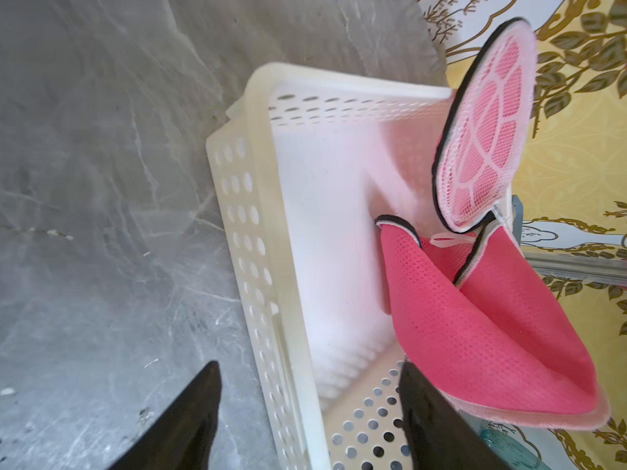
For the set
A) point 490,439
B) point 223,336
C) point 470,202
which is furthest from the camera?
point 490,439

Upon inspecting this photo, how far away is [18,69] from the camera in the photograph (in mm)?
107

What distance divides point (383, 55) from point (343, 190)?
0.152m

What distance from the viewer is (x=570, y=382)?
0.625 feet

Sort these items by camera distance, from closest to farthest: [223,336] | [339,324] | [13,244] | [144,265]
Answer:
[13,244], [144,265], [223,336], [339,324]

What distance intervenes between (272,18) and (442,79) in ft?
0.969

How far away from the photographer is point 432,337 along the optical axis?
8.38 inches

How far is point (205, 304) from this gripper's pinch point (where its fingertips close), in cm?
9.6

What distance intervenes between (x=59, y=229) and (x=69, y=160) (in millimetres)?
31

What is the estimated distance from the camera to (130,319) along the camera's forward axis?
0.140m

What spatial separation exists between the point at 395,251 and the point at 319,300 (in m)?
0.081

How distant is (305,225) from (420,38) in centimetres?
28.8

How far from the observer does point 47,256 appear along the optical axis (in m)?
0.117

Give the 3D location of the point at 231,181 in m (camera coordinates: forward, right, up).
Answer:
(0.138, -0.044, 0.027)

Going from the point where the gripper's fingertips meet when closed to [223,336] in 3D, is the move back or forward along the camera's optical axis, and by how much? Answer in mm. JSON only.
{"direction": "forward", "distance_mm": 78}

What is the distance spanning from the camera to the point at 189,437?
0.236 feet

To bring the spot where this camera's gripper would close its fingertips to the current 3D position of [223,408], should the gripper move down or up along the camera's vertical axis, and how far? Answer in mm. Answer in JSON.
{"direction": "down", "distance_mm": 61}

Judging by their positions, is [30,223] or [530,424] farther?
[530,424]

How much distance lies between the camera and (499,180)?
30.1 centimetres

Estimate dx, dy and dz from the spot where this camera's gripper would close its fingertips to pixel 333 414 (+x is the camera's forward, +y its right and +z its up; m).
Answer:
(0.128, 0.019, -0.093)

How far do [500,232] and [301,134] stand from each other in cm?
22.9

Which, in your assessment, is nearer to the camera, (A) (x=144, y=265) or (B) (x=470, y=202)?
(A) (x=144, y=265)

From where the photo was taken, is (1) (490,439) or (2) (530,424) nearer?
(2) (530,424)

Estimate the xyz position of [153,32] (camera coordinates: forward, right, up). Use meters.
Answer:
(0.138, -0.087, 0.103)

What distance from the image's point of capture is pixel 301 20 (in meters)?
0.203

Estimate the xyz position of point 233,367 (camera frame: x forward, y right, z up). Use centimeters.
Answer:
(18.1, -5.5, -8.5)

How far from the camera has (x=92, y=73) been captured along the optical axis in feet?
0.402
